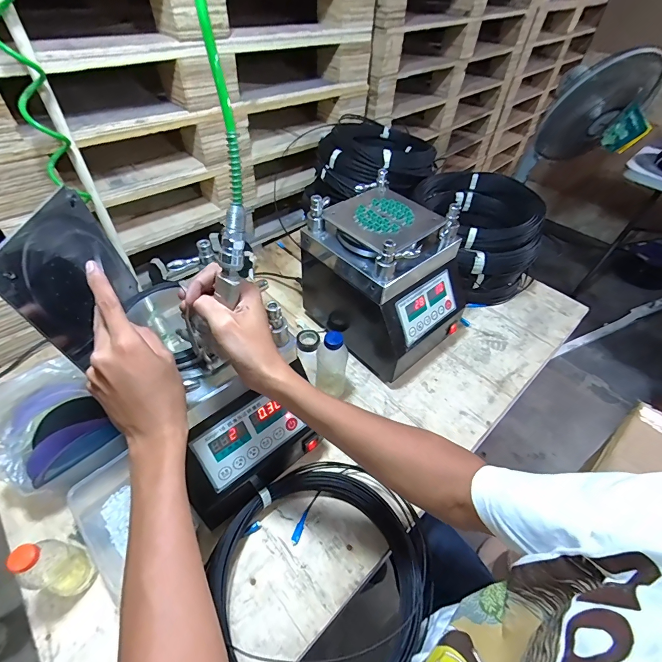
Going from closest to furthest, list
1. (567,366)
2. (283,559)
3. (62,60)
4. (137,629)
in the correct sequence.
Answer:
1. (137,629)
2. (283,559)
3. (62,60)
4. (567,366)

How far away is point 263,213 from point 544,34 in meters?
1.486

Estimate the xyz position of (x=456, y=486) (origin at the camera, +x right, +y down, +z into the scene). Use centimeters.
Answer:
(12.9, 15.9, 36.1)

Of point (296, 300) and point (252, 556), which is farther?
point (296, 300)

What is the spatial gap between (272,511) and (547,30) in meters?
2.164

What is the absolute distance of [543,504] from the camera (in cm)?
28.6

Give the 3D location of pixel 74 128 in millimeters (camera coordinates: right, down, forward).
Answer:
(-495, -391, 680)

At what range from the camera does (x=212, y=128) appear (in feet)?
2.697

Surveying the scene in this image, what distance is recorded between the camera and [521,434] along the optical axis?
1.513m

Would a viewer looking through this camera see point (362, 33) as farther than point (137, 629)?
Yes

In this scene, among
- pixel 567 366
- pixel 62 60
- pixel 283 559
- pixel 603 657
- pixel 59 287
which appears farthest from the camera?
pixel 567 366

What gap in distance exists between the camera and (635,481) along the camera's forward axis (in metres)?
0.260

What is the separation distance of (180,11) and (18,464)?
83.6cm

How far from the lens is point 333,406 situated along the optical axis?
35.8cm

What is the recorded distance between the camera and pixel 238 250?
0.328m

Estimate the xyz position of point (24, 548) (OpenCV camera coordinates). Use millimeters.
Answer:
(-344, 244, 395)

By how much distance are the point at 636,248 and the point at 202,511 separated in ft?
9.292

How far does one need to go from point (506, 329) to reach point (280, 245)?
64.9 centimetres

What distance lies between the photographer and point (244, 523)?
1.674ft

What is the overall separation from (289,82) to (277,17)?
54.4cm

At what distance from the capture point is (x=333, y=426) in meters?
0.360

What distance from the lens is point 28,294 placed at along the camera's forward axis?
1.151 feet

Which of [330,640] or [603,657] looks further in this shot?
[330,640]
